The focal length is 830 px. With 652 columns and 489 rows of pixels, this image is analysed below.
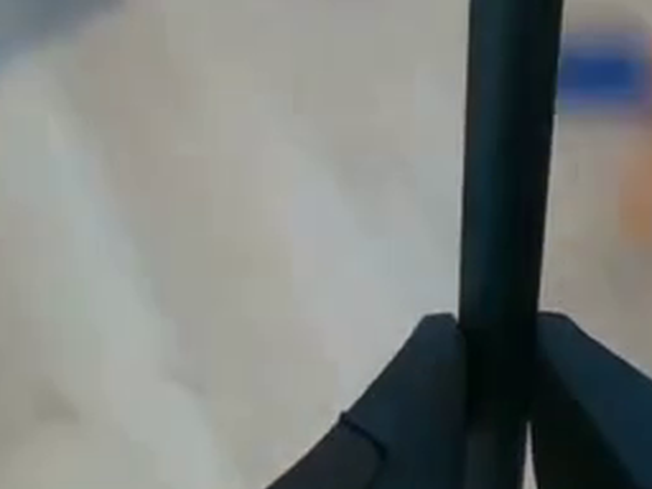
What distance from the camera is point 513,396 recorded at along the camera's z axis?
0.093 metres

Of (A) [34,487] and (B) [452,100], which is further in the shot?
(A) [34,487]

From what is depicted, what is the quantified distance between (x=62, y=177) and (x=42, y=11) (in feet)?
0.195

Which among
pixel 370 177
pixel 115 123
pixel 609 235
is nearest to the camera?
pixel 609 235

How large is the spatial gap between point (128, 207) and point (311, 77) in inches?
3.05

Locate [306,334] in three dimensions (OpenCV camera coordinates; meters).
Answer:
(-0.005, 0.029, 0.266)

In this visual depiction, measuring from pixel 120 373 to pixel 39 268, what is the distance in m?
0.048

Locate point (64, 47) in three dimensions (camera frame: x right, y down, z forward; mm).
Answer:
(-90, -69, 297)

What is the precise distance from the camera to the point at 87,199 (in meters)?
0.293

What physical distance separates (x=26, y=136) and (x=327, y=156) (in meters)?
0.112

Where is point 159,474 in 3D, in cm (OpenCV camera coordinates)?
(-5.4, 7.6, 28.4)

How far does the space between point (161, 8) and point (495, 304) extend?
0.225m

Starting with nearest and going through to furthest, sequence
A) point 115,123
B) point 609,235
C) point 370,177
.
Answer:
point 609,235 → point 370,177 → point 115,123

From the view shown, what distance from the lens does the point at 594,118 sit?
235 millimetres

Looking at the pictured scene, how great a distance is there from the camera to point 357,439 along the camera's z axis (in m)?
0.072

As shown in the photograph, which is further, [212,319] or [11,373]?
[11,373]

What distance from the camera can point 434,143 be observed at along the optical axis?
0.252 meters

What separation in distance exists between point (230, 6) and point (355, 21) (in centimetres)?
4.4

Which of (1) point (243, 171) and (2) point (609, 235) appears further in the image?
(1) point (243, 171)

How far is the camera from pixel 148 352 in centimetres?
28.5

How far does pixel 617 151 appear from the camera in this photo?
23.3 centimetres

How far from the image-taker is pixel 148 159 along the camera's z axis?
286 millimetres

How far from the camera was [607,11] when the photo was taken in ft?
0.768
